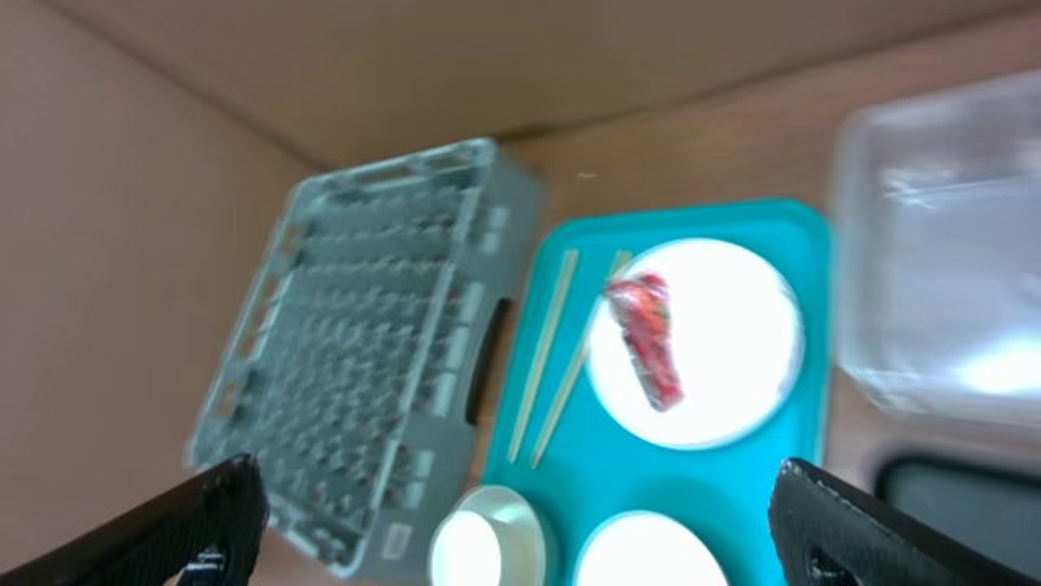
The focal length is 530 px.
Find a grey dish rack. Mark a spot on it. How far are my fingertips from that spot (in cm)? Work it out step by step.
Where the fingertips would meet: pixel (514, 484), depth ≈ 9.5 cm
Grey dish rack: pixel (396, 266), depth ≈ 75.2 cm
Ahead = object depth - fingertip depth = 75.2 - 9.5 = 65.7 cm
Right of the fingertips ≈ -17.0 cm
Down from the fingertips ≈ -7.0 cm
Straight-line distance = √(ahead² + right² + down²) = √(65.7² + (-17.0)² + (-7.0)²) = 68.2 cm
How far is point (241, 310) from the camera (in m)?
0.947
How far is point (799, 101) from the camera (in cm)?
50.0
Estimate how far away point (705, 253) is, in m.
0.477
